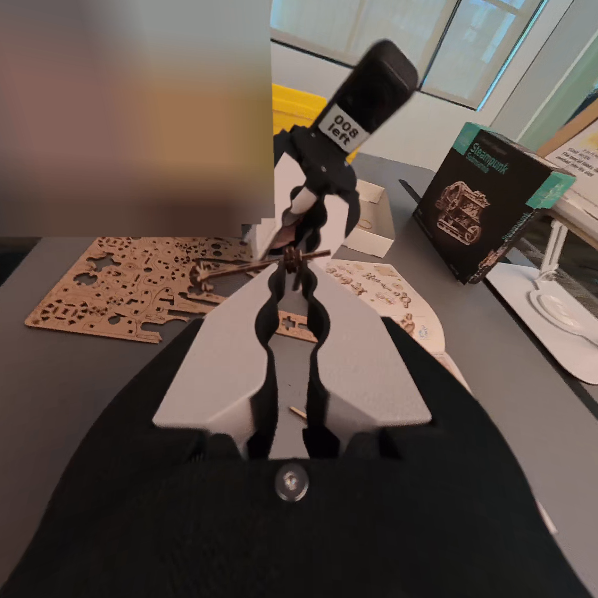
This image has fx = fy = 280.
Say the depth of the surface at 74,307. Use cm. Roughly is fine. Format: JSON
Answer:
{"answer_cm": 23}
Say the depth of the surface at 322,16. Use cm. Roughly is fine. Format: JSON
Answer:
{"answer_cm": 213}
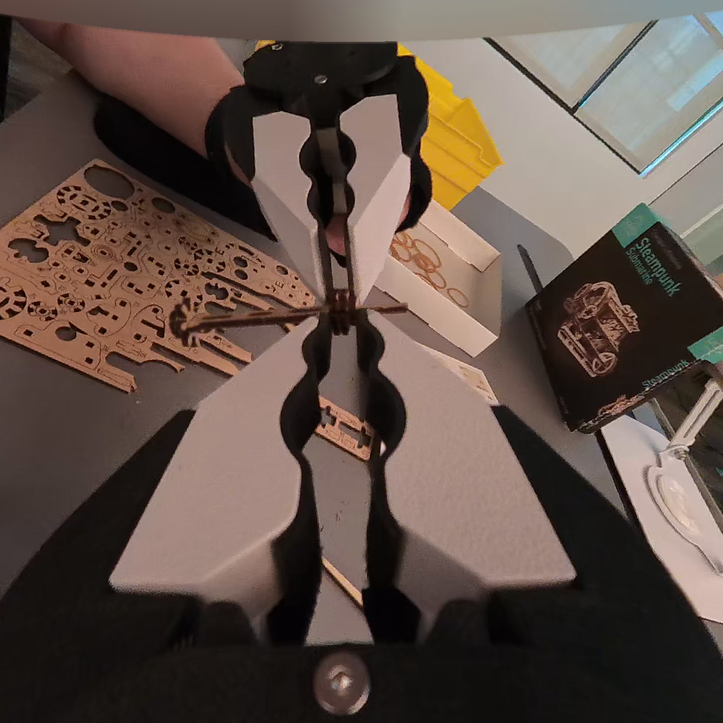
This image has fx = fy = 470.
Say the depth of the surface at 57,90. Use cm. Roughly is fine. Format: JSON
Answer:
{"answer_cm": 34}
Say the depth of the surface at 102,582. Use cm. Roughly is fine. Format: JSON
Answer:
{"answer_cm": 6}
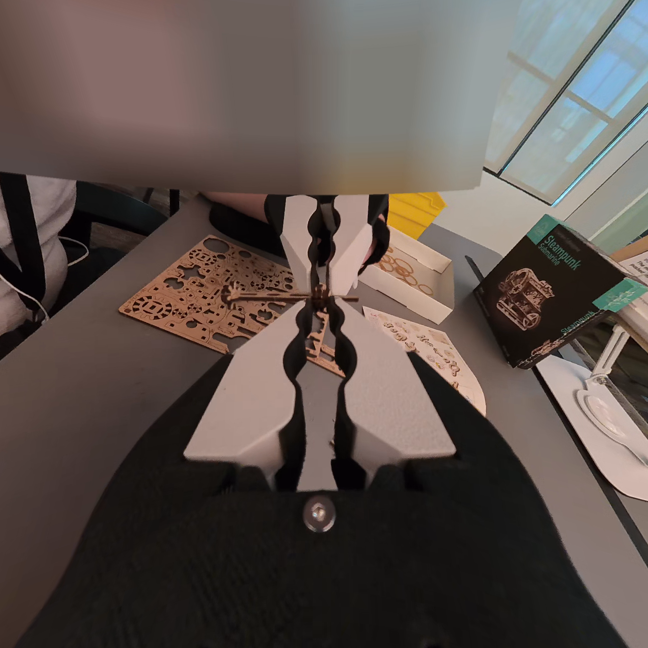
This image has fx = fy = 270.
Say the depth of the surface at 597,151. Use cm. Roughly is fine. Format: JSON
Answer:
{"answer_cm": 249}
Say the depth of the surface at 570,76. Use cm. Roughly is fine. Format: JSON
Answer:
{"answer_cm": 218}
